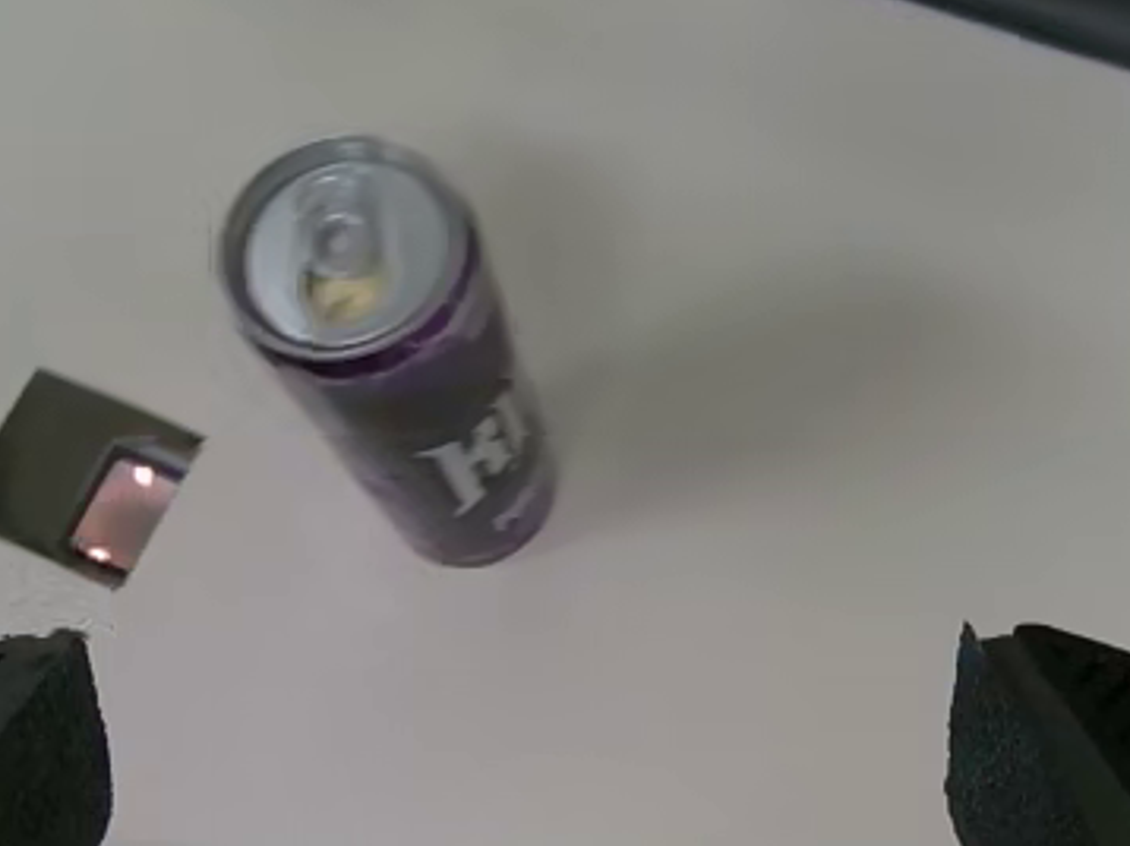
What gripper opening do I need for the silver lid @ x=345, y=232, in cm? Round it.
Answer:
5cm.
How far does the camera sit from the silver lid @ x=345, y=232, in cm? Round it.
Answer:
27cm.
